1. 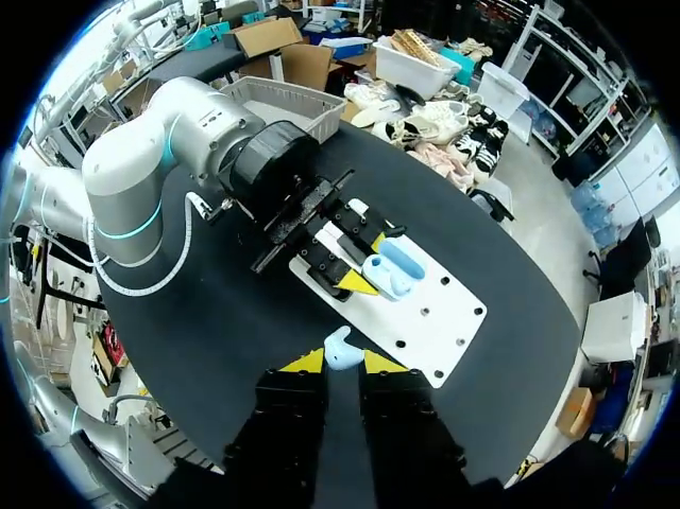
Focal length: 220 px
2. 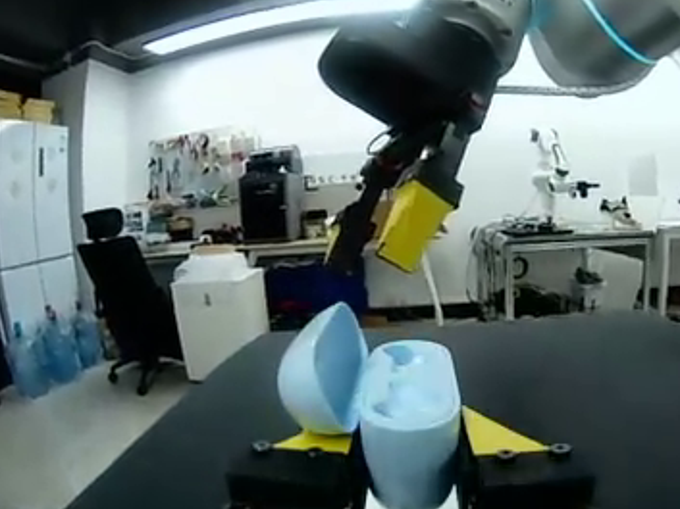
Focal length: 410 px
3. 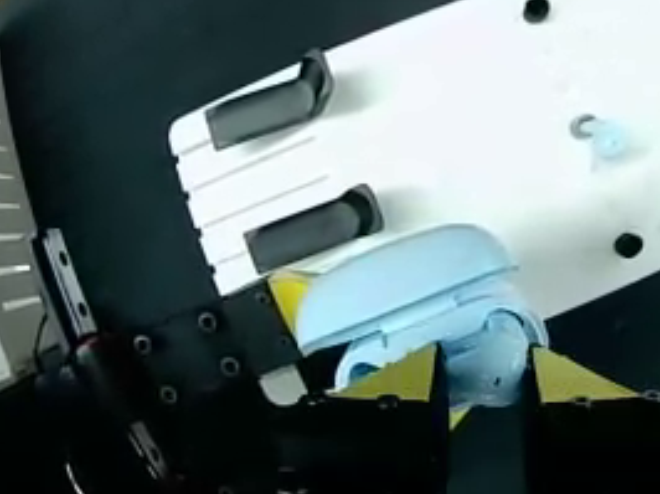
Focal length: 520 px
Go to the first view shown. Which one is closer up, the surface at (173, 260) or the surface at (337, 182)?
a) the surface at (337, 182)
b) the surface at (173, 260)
a)
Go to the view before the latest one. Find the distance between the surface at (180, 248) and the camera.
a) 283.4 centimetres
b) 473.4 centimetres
a)
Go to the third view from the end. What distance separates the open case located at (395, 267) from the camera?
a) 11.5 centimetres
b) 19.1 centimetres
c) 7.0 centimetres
b)
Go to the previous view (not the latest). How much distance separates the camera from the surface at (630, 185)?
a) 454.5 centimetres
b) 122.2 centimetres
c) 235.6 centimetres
c)
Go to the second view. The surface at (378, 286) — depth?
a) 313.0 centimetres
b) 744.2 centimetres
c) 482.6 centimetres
a)
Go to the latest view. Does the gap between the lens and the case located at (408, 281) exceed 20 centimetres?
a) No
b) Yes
a)
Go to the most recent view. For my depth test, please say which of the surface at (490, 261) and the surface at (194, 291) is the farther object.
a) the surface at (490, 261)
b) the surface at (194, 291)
b)
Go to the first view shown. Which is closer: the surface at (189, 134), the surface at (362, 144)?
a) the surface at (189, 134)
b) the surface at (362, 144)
a)
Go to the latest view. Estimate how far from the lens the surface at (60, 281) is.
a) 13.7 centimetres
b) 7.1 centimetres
a)
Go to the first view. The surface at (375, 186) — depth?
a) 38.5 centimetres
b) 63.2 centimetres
a)
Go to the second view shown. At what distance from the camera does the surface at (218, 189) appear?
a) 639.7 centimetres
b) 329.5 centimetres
b)
